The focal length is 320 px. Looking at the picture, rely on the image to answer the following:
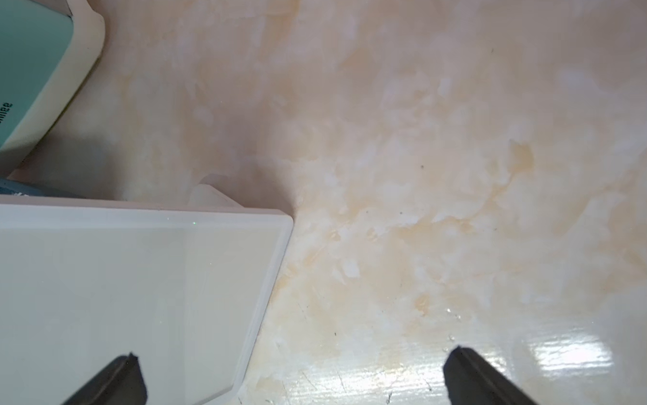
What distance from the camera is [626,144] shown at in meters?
0.20

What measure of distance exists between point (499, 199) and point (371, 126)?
0.323 feet

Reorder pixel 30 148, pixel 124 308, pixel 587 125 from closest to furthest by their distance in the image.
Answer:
pixel 124 308
pixel 587 125
pixel 30 148

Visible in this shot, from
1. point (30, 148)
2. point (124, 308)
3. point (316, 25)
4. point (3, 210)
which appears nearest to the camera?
point (3, 210)

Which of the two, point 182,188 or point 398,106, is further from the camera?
point 182,188

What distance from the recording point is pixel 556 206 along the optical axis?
8.51 inches

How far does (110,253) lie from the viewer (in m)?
0.15

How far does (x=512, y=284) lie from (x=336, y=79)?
0.602 ft

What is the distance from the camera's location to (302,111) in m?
0.27

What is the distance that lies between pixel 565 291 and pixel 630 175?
2.86 inches

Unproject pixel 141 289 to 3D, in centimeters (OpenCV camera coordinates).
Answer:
(-10.3, 4.5, 17.6)

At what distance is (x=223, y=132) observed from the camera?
29.3cm

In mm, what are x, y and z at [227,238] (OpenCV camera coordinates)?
(-66, 22, 214)

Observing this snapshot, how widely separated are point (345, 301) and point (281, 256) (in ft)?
0.20

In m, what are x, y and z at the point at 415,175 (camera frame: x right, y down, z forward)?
(0.065, -0.019, 0.242)

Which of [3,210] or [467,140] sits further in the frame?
[467,140]

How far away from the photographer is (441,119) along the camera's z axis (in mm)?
234

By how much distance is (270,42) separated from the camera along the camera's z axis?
0.897 feet

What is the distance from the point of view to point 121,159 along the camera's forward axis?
1.105 ft

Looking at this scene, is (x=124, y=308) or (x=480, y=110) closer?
(x=124, y=308)

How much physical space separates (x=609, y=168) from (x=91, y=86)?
18.59 inches

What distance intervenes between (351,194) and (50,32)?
32.4 centimetres

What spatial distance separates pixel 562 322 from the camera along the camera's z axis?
0.22 m
